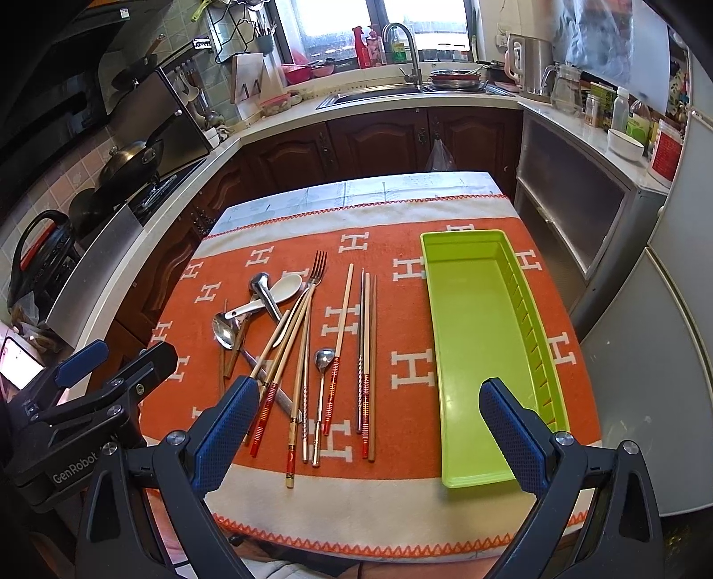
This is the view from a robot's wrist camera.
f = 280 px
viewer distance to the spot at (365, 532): 19cm
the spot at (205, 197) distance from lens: 69cm
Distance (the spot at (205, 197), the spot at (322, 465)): 81cm
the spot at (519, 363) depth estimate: 26cm
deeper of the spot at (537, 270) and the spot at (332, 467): the spot at (537, 270)
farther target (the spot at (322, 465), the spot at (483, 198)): the spot at (483, 198)
